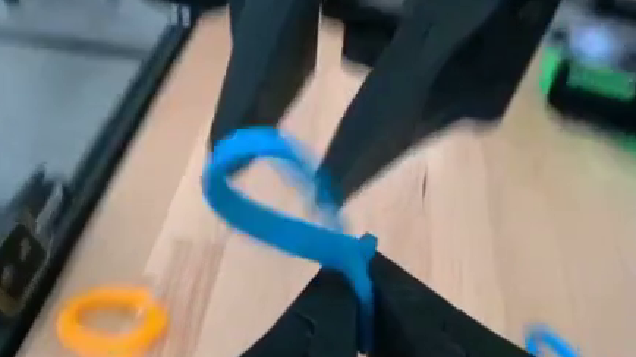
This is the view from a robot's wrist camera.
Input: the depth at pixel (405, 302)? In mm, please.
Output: I'd estimate 78 mm.
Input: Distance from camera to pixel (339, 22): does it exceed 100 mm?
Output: yes
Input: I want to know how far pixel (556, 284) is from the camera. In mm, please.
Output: Its depth is about 323 mm.
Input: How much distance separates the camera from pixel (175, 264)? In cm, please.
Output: Maybe 30.8 cm.
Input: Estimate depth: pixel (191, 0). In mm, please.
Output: Depth: 179 mm.
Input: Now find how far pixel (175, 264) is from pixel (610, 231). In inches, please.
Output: Around 12.6 in, point to point.
